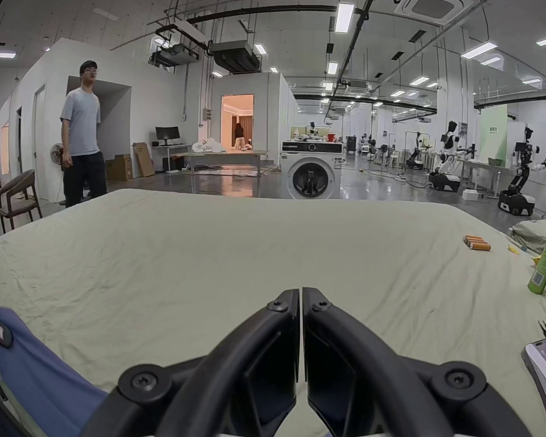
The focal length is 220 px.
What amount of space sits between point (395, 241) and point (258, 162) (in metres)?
1.756

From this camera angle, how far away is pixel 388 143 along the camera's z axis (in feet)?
22.463

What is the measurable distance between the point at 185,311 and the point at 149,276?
0.516 feet

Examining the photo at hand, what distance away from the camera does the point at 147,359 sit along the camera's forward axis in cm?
25.3

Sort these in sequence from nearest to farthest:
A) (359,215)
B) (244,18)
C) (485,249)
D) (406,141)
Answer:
(485,249), (359,215), (244,18), (406,141)

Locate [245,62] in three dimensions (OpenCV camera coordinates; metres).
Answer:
(-0.949, -4.371, 5.223)

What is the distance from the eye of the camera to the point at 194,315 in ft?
1.153

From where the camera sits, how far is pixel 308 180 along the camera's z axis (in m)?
2.203

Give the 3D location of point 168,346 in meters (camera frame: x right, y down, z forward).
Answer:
(-0.165, 0.196, 0.283)

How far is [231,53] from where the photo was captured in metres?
4.728

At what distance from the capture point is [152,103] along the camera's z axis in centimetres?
501.9

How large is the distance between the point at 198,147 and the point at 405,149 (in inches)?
285.56

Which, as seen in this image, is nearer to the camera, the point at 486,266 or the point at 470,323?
the point at 470,323

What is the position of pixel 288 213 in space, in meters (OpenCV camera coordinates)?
(0.059, -0.019, 0.863)

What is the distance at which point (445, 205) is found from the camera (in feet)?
2.951

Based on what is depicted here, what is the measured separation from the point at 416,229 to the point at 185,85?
289.34 inches

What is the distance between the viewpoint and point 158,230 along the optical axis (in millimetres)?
688

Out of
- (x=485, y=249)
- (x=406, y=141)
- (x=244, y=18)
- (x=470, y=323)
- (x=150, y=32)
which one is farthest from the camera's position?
(x=406, y=141)

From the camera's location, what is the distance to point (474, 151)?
4229 mm

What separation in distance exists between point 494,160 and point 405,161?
13.456ft

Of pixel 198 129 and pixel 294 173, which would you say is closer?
pixel 294 173

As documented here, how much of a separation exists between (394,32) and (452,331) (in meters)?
8.889

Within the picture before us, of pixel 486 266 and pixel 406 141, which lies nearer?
pixel 486 266
